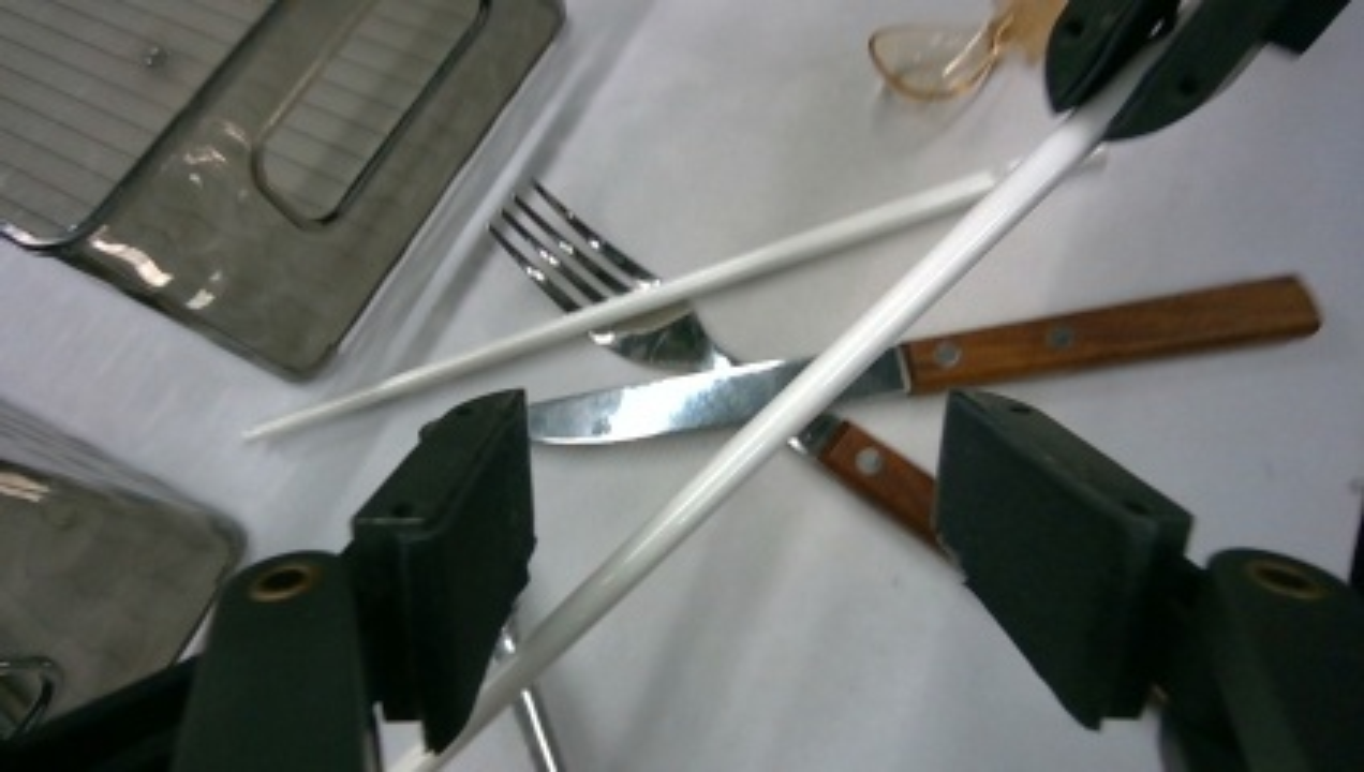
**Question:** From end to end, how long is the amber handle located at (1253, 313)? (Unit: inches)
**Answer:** 4 inches

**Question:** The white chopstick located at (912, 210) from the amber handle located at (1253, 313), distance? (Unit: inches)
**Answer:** 3 inches

